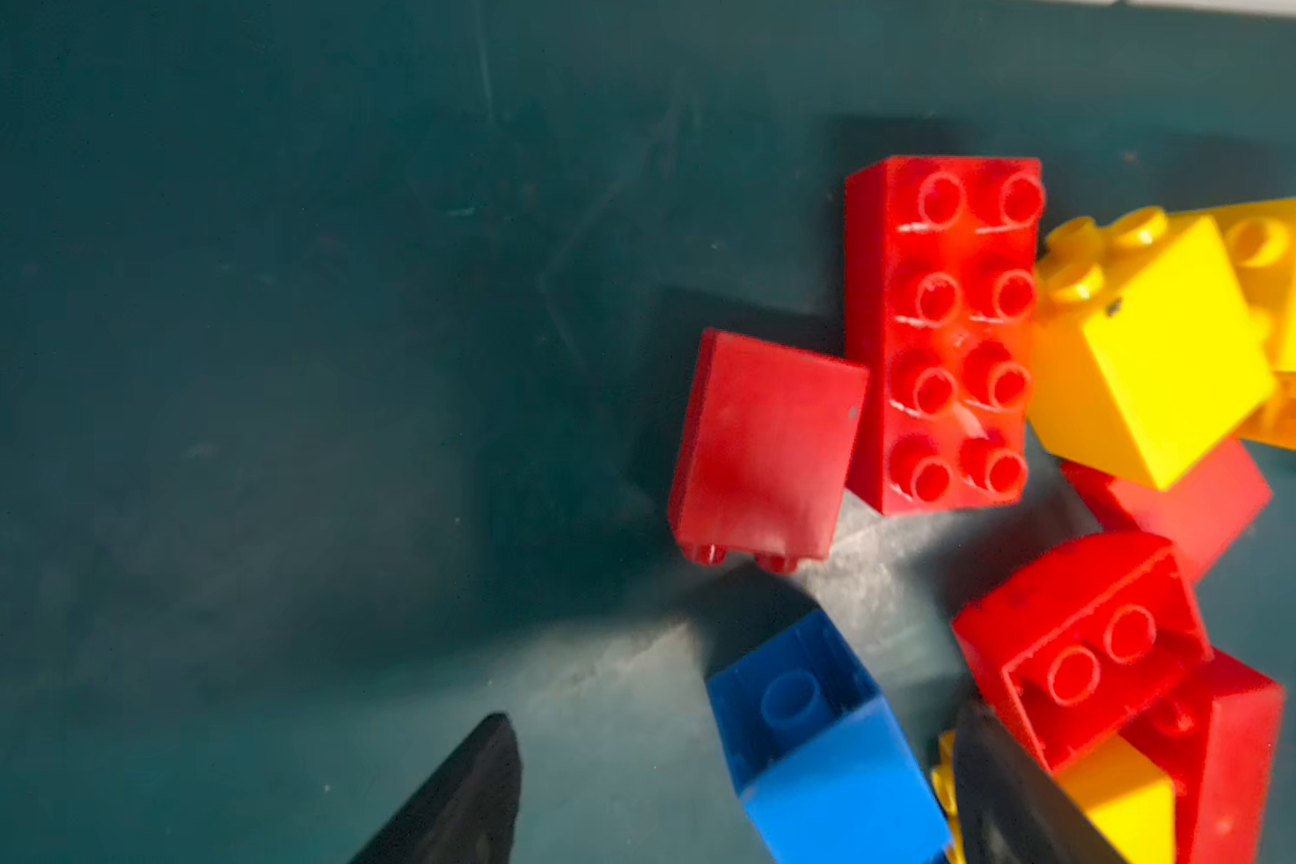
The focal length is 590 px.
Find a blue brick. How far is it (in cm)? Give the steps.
Location: (823, 745)
Opposite edges: (741, 802), (899, 724)
Size in pixels = √((899 − 741)² + (802 − 724)²) = 176 px
Physical size ≈ 3.2 cm
Distance from the camera = focal length × physical size ÷ size in pixels = 590 × 3.2 ÷ 176 = 10.7 cm
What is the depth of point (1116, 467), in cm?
12.3
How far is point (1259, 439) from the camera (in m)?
0.14
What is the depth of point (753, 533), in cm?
11.5
